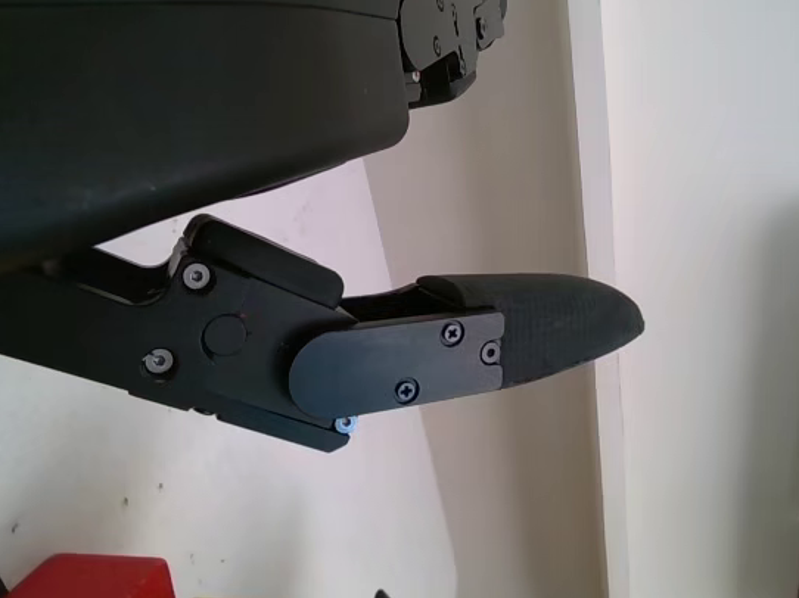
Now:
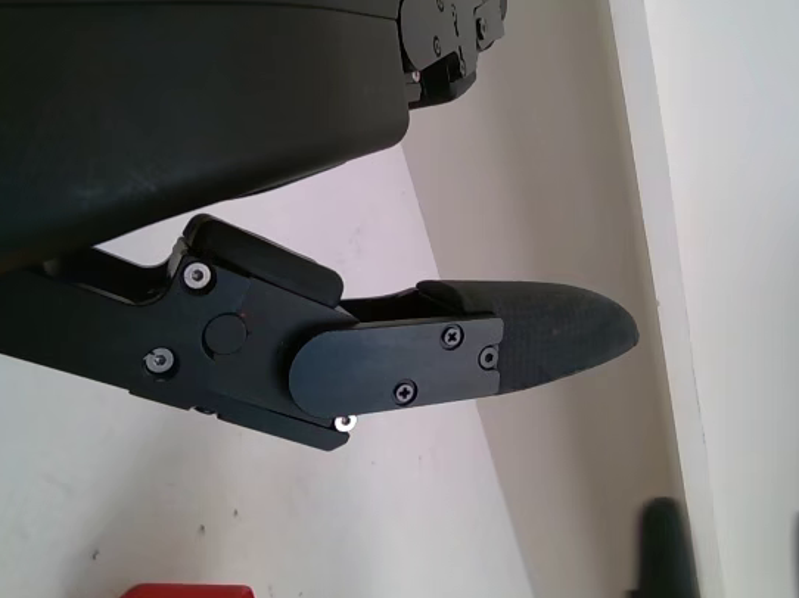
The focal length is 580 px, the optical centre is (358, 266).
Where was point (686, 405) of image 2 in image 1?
[606, 390]
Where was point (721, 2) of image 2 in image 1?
[672, 9]
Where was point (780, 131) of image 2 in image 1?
[714, 140]
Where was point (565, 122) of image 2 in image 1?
[516, 113]
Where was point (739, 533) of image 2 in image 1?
[643, 506]
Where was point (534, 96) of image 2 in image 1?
[488, 84]
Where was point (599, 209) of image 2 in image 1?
[542, 200]
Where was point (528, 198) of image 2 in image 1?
[475, 184]
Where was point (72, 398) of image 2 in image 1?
out of view
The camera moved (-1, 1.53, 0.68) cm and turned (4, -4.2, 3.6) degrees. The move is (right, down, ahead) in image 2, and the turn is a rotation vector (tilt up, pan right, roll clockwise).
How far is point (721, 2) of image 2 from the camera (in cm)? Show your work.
Same point in image 1: (672, 9)
Lens distortion: small
Without the rotation = (672, 9) rotated by (-4, 4.2, -3.6) degrees = (703, 26)
Parallax in y = 26 - 2 = 24 px
Pixels from centre = 26 - 266 = -240 px
Depth = (focal length * move down - pixels from centre * move ahead) / parallax = (580 * 1.53 - (-240) * 0.68) / 24 = (887.4 - (-163.2)) / 24 = 1050.6 / 24 = 43.8 cm
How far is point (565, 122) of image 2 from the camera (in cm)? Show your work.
Same point in image 1: (516, 113)
Lens distortion: small
Without the rotation = (516, 113) rotated by (-4, 4.2, -3.6) degrees = (551, 142)
Parallax in y = 142 - 122 = 20 px
Pixels from centre = 142 - 266 = -124 px
Depth = (focal length * move down - pixels from centre * move ahead) / parallax = (580 * 1.53 - (-124) * 0.68) / 20 = (887.4 - (-84.32)) / 20 = 971.72 / 20 = 48.6 cm
